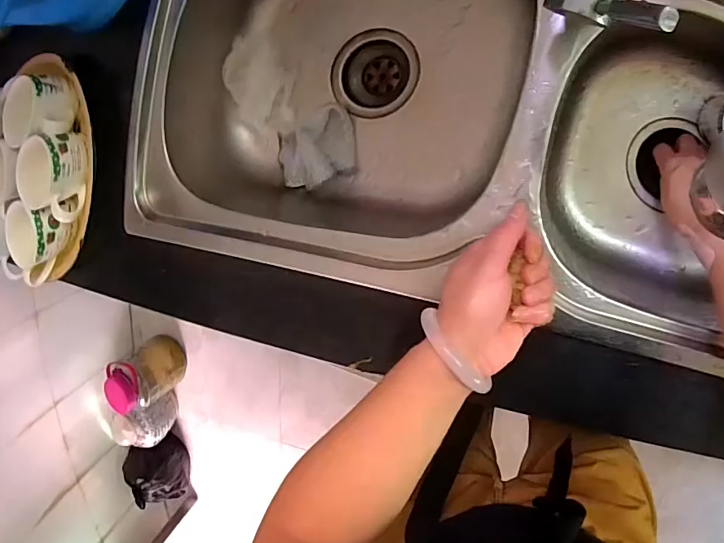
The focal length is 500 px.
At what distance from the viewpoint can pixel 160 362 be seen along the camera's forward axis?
152.5 centimetres

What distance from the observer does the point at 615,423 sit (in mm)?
404

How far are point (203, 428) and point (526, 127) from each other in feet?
5.354

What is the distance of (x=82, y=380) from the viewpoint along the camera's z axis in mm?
1575

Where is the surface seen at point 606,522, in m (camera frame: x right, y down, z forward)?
(0.247, 0.265, 0.432)

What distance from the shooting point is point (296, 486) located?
0.331m

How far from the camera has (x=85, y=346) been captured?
161.0 centimetres

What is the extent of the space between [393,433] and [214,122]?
473mm

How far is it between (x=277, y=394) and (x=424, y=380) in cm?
128.9

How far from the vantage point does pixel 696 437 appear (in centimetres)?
37.9

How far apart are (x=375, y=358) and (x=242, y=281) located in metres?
0.161

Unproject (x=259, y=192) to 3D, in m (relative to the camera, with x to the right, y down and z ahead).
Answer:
(-0.131, -0.099, 0.614)

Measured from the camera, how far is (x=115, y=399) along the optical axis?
145.9cm

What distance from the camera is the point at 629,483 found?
48.6cm

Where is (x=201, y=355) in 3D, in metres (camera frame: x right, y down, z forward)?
(-0.574, 0.266, 1.681)

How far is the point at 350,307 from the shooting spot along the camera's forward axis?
466 millimetres
